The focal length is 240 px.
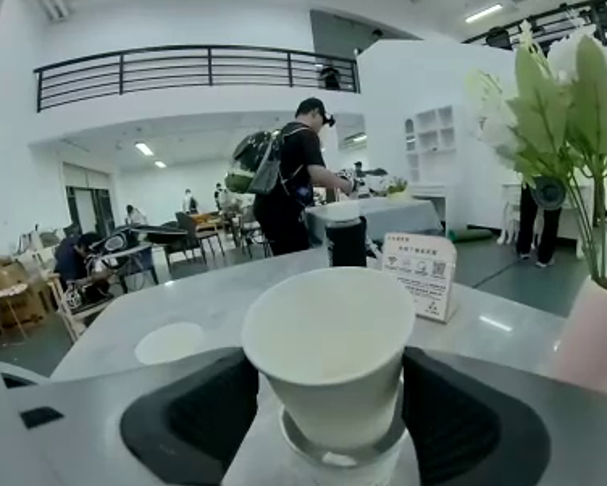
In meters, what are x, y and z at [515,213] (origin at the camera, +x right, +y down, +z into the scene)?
(2.469, -0.321, 2.237)

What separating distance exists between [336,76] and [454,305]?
527.0 cm

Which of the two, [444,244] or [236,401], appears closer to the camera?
[236,401]

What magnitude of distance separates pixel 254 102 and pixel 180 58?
1.489 metres

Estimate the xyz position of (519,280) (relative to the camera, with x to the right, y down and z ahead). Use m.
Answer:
(1.841, 0.344, 1.639)

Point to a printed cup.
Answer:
(347, 465)

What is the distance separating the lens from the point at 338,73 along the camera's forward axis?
4.297m

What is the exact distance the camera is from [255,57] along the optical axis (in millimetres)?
3717

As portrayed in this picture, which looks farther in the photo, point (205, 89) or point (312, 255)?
point (205, 89)

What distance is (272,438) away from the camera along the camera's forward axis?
183 millimetres

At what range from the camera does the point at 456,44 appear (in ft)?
8.045

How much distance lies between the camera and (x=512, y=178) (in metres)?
2.287

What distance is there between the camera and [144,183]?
15.284 feet

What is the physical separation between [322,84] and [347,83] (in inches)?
24.53

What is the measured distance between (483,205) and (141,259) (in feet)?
12.887

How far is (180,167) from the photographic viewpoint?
4.896m

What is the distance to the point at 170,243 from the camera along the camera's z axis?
186.1 centimetres

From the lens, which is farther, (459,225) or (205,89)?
(205,89)
